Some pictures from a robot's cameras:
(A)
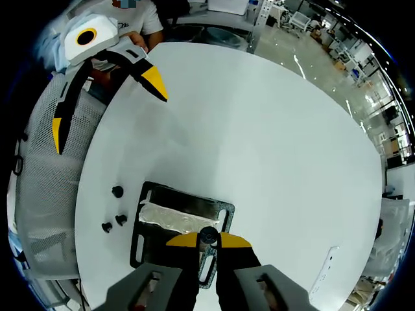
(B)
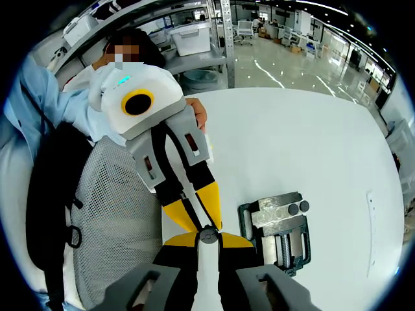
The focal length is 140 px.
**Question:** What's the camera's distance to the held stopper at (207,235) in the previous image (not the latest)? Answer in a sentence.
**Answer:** The held stopper at (207,235) in the previous image (not the latest) sits 0.114 m from the camera.

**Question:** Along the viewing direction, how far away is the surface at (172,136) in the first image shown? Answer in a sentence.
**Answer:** The z-distance from the camera to the surface at (172,136) in the first image shown is 0.204 m.

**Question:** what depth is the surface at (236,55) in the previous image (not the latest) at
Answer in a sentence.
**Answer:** From the lens, the surface at (236,55) in the previous image (not the latest) is about 0.260 m away.

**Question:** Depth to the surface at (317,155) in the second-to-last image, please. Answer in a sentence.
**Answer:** The surface at (317,155) in the second-to-last image lies at roughly 0.220 m from the camera.

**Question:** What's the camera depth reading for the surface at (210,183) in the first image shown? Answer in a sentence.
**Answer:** The depth of the surface at (210,183) in the first image shown is 0.194 m.

